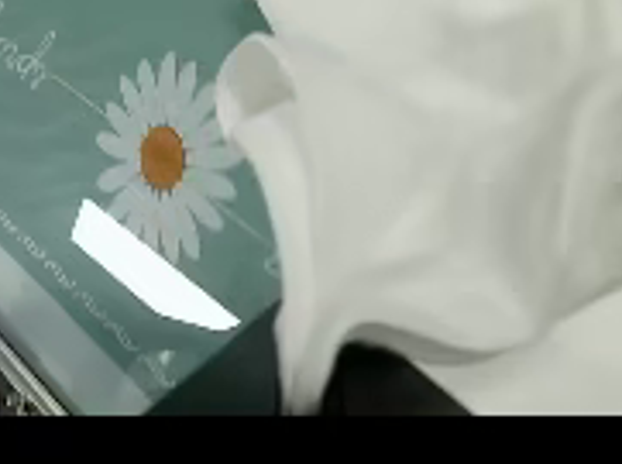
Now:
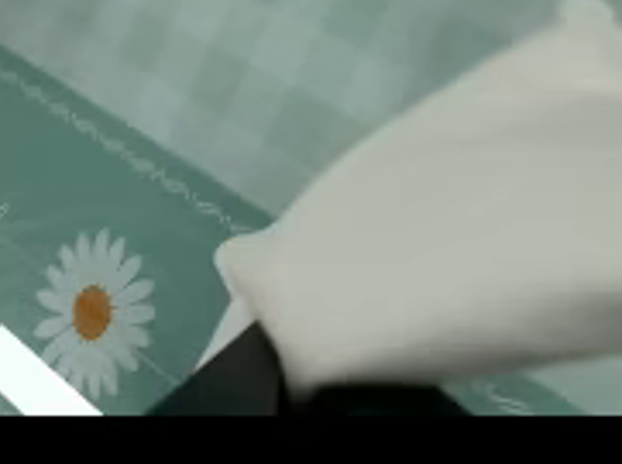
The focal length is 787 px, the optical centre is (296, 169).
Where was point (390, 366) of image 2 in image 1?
moved
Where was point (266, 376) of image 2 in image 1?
on the gripper
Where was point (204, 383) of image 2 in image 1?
on the gripper
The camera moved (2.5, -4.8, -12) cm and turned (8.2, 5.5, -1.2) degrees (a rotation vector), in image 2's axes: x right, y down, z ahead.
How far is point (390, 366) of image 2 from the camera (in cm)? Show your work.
In image 1: it moved, so can't triangulate
Depth by eye ≈ 13.1 cm
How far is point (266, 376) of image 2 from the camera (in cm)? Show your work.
In image 1: it moves with the camera, so can't triangulate
Depth by eye ≈ 15.0 cm
